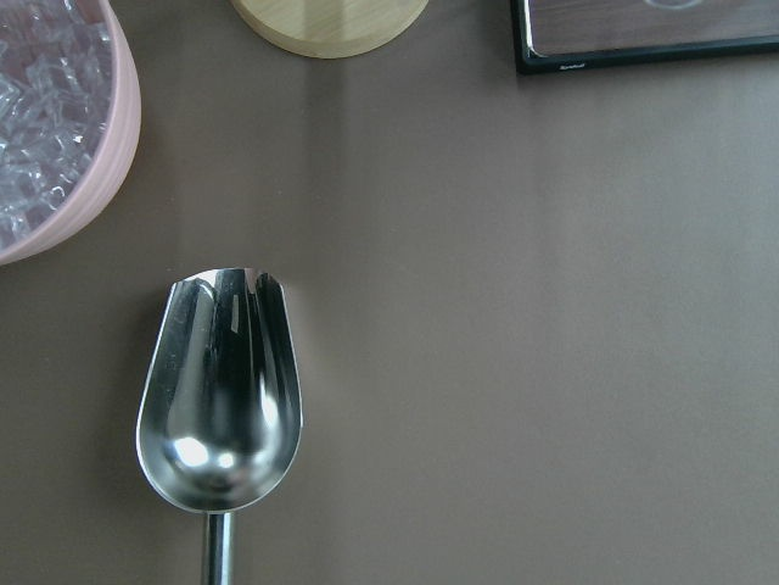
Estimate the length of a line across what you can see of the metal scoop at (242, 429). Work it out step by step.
True size ≈ 9.7 cm
Opposite edges: (140, 406), (298, 443)
Size in the image = √((298 - 140)² + (443 - 406)²) = 162 px
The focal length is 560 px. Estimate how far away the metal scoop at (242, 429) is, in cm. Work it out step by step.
Distance = focal length × true size / size in the image = 560 × 9.7 / 162 = 33.5 cm
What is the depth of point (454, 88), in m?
0.377
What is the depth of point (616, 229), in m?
0.374
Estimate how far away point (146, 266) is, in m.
0.374
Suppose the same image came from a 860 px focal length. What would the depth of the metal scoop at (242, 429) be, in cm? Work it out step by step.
Distance = focal length × true size / size in the image = 860 × 9.7 / 162 = 51.5 cm
